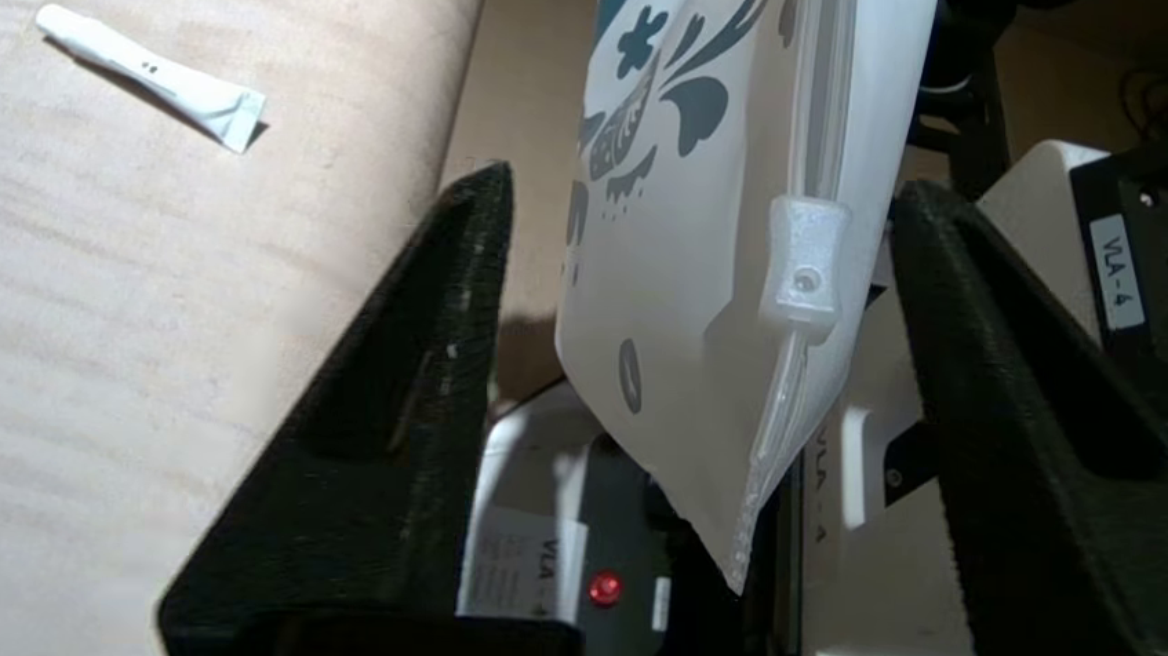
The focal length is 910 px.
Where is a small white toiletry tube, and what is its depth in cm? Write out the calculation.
Position in the image: (148, 76)
Edges: (38, 29), (257, 127)
Span in the image = √((257 − 38)² + (127 − 29)²) = 240 px
Actual span ≈ 7.4 cm
Distance from the camera = focal length × actual span / span in the image = 910 × 7.4 / 240 = 28.1 cm
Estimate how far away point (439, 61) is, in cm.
33.6
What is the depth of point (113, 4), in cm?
29.4
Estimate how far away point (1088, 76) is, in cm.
170.9
